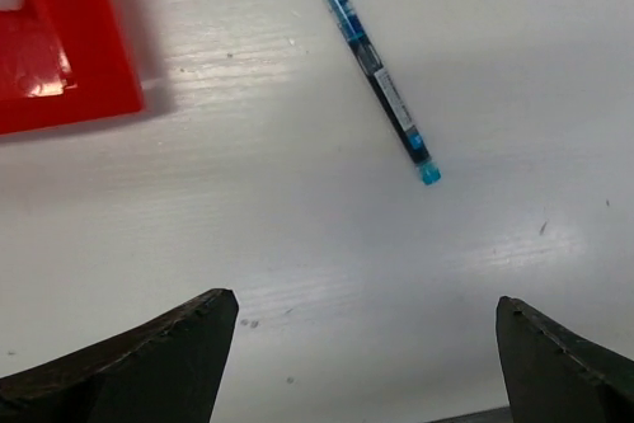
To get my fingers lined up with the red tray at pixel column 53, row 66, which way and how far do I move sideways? That's 113 mm to the left.
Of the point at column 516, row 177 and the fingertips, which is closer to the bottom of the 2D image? The fingertips are nearer the bottom of the 2D image than the point at column 516, row 177.
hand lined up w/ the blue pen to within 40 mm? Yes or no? Yes
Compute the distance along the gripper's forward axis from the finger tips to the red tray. 81 mm ahead.
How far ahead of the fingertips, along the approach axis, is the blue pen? 132 mm along the approach axis.
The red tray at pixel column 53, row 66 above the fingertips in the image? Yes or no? Yes.
